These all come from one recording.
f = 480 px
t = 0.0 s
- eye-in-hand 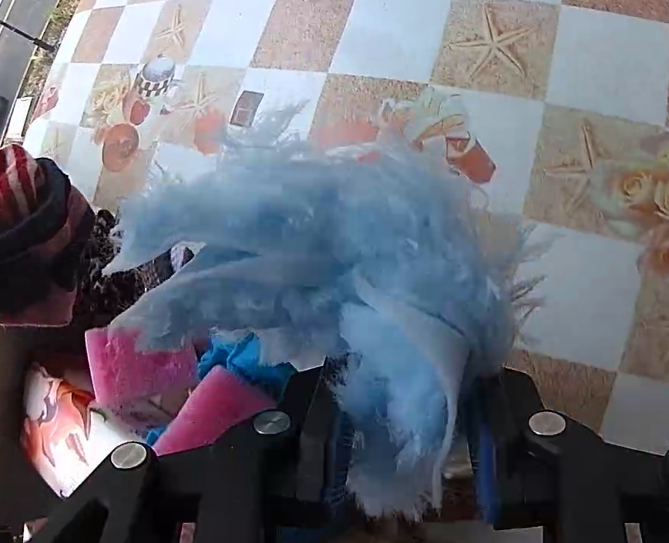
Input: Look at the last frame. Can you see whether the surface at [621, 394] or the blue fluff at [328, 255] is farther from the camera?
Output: The surface at [621, 394].
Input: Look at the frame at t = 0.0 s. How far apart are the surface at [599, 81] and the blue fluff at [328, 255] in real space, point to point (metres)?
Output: 0.191 m.
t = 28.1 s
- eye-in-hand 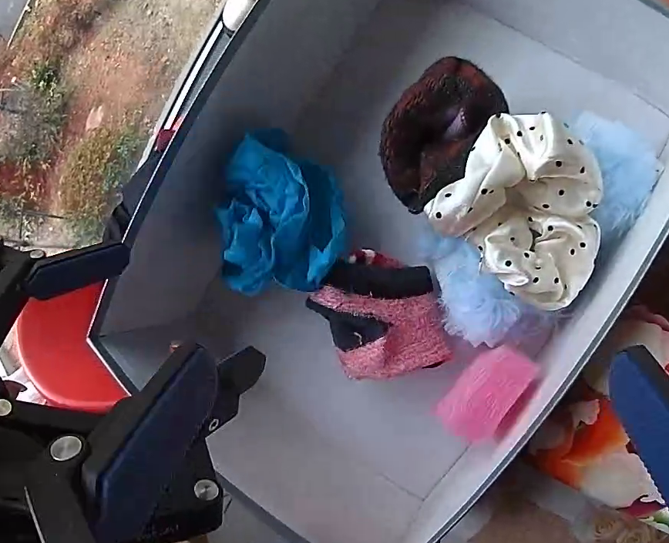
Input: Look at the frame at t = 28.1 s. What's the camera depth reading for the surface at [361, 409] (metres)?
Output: 0.282 m.
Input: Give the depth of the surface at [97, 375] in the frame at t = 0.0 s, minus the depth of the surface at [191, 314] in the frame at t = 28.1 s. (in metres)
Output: -0.065 m.
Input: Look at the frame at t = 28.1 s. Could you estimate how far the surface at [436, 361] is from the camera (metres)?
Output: 0.237 m.
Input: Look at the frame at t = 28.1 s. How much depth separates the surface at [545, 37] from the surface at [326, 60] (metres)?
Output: 0.048 m.
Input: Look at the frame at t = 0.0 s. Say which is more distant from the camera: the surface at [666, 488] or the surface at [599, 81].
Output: The surface at [599, 81].
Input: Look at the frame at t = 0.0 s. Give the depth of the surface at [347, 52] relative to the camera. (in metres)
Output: 0.266 m.
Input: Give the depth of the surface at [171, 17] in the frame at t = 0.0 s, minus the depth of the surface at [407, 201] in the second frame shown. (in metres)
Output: 0.131 m.
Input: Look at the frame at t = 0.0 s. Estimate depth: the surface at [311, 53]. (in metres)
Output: 0.277 m.
